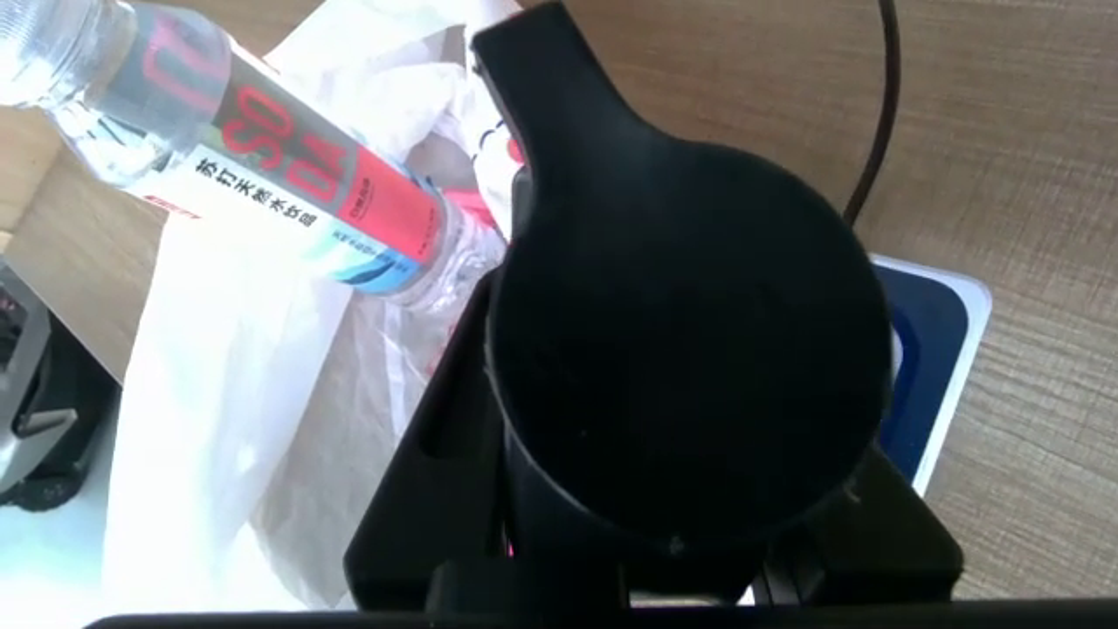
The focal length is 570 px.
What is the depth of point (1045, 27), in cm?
21.7
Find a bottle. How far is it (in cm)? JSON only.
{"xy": [180, 119], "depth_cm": 16.4}
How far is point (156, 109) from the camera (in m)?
0.161
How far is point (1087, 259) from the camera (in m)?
0.193
